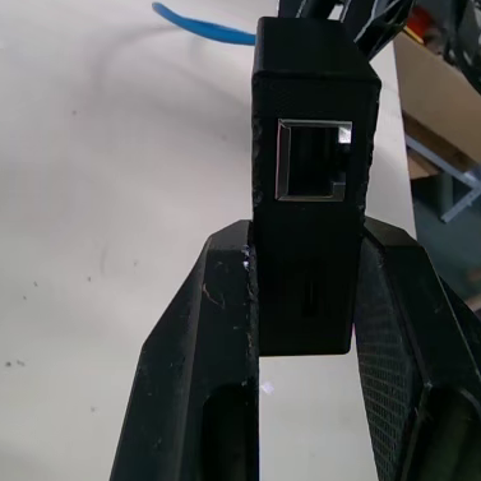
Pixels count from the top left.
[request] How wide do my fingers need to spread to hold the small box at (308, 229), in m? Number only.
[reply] 0.020
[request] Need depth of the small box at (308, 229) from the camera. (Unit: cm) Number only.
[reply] 8.9
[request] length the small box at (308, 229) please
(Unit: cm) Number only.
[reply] 6.9
